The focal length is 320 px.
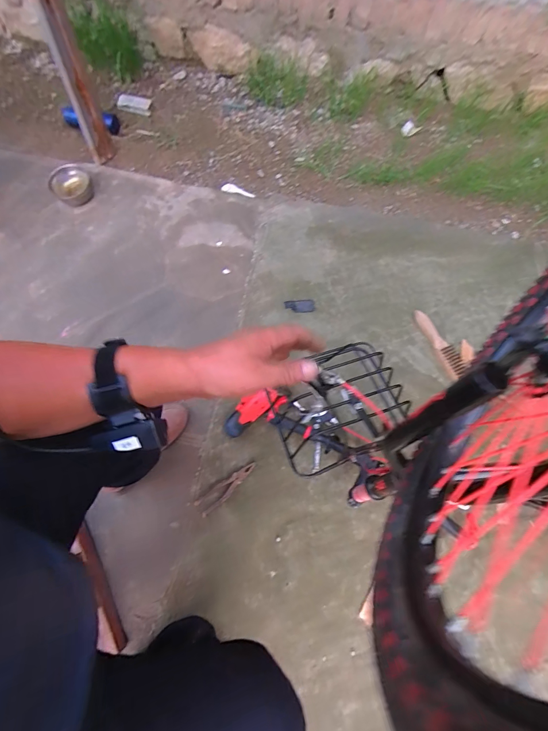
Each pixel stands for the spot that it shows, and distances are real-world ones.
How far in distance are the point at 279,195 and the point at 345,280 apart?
0.394 metres

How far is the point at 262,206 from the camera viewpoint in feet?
3.590

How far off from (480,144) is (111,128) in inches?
52.88

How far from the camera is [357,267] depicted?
0.998 metres

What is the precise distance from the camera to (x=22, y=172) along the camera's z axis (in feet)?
3.791

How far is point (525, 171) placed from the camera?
41.81 inches

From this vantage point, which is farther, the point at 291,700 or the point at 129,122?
the point at 129,122

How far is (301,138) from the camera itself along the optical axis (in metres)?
1.158

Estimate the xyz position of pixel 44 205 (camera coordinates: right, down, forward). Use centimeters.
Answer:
(-79.9, -55.7, 112.9)

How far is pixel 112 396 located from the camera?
1.033 ft

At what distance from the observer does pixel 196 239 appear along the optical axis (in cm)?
104.4

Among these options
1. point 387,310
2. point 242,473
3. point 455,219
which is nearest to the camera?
point 242,473

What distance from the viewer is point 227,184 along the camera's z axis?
1115 millimetres

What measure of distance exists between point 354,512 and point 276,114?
4.416 feet

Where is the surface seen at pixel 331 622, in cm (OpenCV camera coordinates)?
(12.6, 55.9, 70.7)

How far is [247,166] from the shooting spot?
1139 millimetres

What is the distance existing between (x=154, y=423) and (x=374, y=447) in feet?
1.475

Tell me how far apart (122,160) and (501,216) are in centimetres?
133.5

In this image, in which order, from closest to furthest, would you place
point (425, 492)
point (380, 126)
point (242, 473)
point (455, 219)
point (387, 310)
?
point (425, 492), point (242, 473), point (387, 310), point (455, 219), point (380, 126)

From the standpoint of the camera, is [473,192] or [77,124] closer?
[473,192]

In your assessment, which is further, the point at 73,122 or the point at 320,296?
the point at 73,122

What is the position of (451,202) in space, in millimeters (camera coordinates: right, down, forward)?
(581, -534, 1063)

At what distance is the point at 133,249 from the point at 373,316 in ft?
2.538
